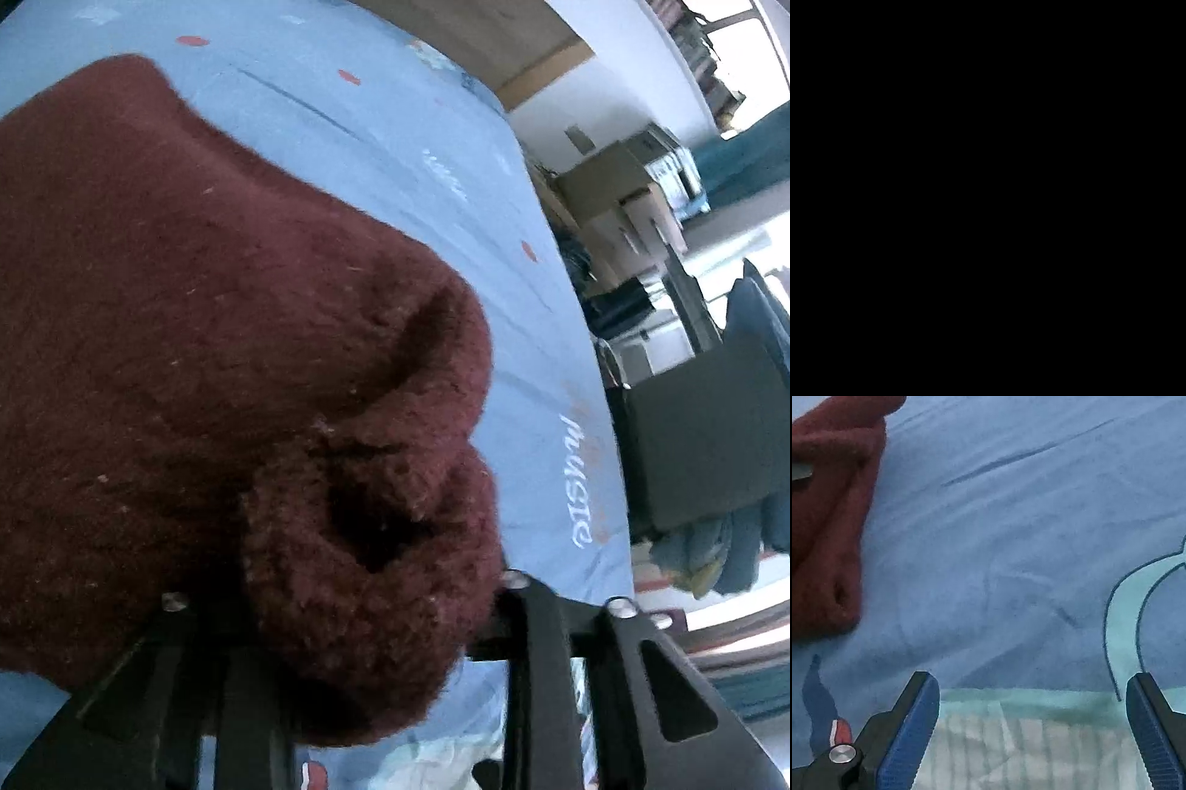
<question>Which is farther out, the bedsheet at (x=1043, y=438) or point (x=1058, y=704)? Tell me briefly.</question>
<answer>The bedsheet at (x=1043, y=438) lies farther out.</answer>
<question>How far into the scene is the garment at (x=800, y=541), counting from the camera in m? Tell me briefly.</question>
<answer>0.215 m from the camera.</answer>
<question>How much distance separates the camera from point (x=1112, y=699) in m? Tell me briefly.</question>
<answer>0.128 m or so.</answer>
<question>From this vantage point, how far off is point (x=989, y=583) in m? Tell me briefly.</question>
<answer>Somewhere near 0.180 m.</answer>
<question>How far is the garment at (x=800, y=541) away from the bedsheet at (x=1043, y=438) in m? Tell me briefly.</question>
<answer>Around 0.169 m.</answer>
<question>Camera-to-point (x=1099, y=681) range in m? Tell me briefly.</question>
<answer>0.134 m or so.</answer>
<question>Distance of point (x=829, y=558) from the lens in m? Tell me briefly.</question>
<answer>It's about 0.219 m away.</answer>
